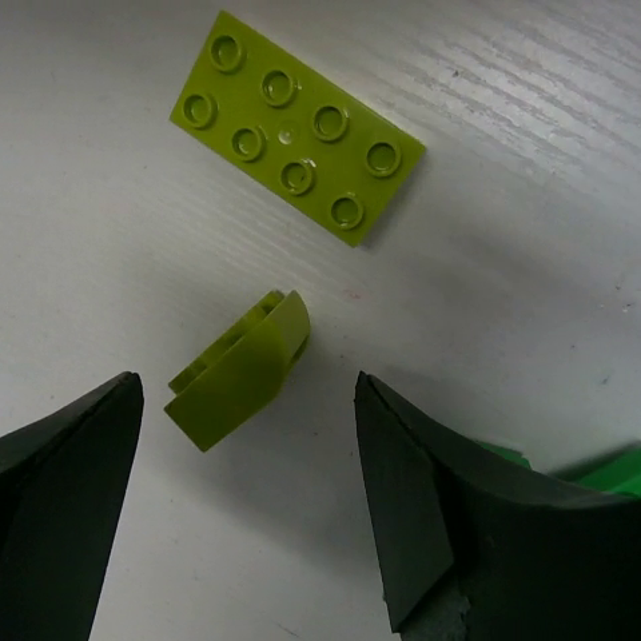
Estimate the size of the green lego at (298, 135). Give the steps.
Actual size ≈ 6.2 cm
Edge pixels: (195, 66), (390, 197)
Size in pixels = sqrt((390 - 195)^2 + (197 - 66)^2) = 235 px
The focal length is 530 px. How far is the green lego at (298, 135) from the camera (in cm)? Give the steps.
Depth = focal length * actual size / size in pixels = 530 * 6.2 / 235 = 14.0 cm
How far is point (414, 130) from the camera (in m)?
0.144
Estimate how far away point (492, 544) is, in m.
0.061
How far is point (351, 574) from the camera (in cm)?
20.0
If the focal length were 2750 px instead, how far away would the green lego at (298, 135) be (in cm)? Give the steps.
Depth = focal length * actual size / size in pixels = 2750 * 6.2 / 235 = 72.6 cm
